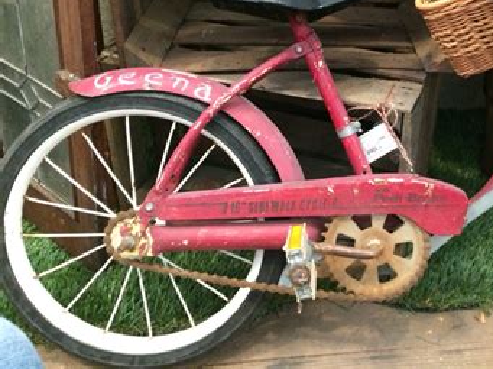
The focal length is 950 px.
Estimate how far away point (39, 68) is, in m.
1.485
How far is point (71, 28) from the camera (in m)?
1.376
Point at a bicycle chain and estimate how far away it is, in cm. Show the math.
Position in the image: (234, 280)
Edge pixels: (107, 248), (396, 297)
Span in the image = √((396 − 107)² + (297 − 248)²) = 293 px
Actual span ≈ 43.1 cm
Distance = focal length × actual span / span in the image = 950 × 43.1 / 293 = 139.7 cm
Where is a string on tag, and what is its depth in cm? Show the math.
Position in the image: (388, 120)
Edge pixels: (360, 106), (415, 171)
Span in the image = √((415 − 360)² + (171 − 106)²) = 85 px
Actual span ≈ 12.4 cm
Distance = focal length × actual span / span in the image = 950 × 12.4 / 85 = 138.6 cm
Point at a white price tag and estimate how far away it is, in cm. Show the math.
Position in the image: (378, 142)
Edge pixels: (366, 157), (388, 129)
Span in the image = √((388 − 366)² + (157 − 129)²) = 36 px
Actual span ≈ 5.0 cm
Distance = focal length × actual span / span in the image = 950 × 5.0 / 36 = 131.9 cm
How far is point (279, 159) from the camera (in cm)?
134.9
